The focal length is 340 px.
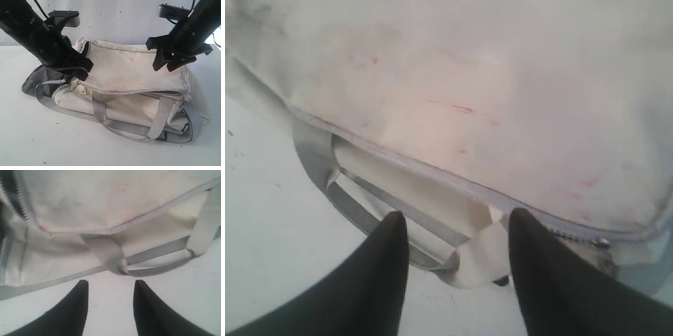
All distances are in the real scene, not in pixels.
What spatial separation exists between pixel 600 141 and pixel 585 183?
0.024m

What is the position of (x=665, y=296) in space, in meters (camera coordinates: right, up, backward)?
(0.174, -0.116, -0.279)

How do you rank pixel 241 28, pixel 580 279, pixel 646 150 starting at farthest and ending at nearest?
1. pixel 241 28
2. pixel 646 150
3. pixel 580 279

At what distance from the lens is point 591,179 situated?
18.2 cm

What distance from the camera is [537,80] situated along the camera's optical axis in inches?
7.58

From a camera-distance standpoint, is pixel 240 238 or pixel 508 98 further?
pixel 240 238

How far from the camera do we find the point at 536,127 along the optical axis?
190 millimetres

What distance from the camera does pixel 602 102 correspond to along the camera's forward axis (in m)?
0.183

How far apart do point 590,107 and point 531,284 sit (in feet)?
0.399

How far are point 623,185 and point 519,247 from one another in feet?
0.342

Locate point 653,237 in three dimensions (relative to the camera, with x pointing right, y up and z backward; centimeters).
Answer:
(10.5, -4.4, -17.8)

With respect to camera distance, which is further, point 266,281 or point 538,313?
point 266,281

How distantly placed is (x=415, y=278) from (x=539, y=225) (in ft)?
0.852

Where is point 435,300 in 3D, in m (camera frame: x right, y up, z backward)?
(-0.012, -0.140, -0.328)

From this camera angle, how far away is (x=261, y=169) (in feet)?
1.212

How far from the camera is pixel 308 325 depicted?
0.060 meters

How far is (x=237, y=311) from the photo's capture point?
390mm

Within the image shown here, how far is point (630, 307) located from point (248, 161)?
0.397 m

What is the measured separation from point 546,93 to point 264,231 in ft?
1.091

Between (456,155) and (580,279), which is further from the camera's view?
(456,155)

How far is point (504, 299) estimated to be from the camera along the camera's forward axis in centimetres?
30.8

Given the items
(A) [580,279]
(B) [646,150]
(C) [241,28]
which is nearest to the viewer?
(A) [580,279]

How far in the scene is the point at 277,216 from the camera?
369 mm
